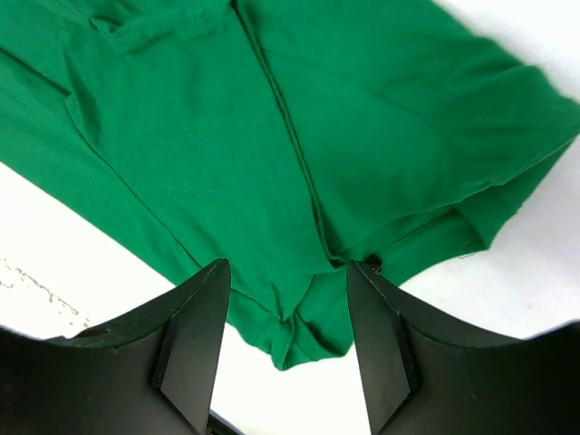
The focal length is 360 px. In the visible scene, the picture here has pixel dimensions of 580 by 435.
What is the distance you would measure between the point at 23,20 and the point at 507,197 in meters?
0.29

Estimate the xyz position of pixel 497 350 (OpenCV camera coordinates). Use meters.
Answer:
(0.025, 0.016, 0.042)

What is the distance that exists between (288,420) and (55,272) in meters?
0.26

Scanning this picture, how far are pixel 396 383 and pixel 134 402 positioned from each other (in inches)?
2.10

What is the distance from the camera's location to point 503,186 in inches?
6.82

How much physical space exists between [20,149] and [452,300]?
1.030 feet

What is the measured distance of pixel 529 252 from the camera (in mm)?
193

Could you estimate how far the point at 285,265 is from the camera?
0.24 m

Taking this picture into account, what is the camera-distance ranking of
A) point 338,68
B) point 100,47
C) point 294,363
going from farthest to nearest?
point 294,363 → point 100,47 → point 338,68

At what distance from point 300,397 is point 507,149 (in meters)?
0.26

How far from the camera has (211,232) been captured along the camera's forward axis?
0.803 feet

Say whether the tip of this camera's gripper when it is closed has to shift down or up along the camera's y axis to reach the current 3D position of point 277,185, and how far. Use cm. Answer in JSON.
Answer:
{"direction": "up", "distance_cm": 3.9}

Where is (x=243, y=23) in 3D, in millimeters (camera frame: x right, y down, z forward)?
(-20, -90, 166)

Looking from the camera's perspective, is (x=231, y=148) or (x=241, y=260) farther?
(x=241, y=260)

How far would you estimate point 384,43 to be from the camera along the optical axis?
16.2cm

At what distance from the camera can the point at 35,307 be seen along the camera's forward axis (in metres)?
0.37

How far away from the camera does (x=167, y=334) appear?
2.97 inches

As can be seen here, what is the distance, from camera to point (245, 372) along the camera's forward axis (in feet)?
1.05

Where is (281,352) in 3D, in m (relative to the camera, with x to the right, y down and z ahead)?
(-0.004, 0.101, 0.262)

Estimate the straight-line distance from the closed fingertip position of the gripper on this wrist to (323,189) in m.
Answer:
0.07

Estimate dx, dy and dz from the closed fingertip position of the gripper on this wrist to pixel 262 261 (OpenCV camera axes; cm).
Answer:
(-1.6, 1.0, 9.1)

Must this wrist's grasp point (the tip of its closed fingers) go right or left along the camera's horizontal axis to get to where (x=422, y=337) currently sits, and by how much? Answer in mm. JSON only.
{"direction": "right", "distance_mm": 25}

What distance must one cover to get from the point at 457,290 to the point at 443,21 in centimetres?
14.9

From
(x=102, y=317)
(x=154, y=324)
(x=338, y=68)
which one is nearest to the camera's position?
(x=154, y=324)

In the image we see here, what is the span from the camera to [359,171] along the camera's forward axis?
0.20 m

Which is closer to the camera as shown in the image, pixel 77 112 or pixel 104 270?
pixel 77 112

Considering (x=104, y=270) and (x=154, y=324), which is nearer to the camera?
(x=154, y=324)
